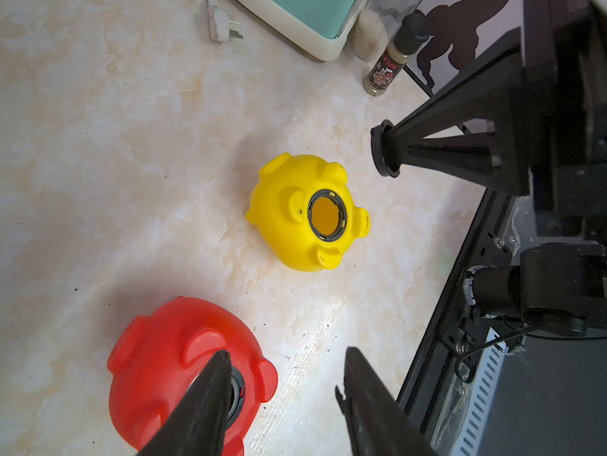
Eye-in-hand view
Reaching the spice bottle at (413, 32) means the fingers travel seventeen centimetres right, fourteen centimetres up and thirty-three centimetres forward.
Counting only the direction the gripper points, the yellow piggy bank at (303, 212) is ahead of the jaw tips by fourteen centimetres.
To line up with the yellow piggy bank at (303, 212), the gripper must shift right.
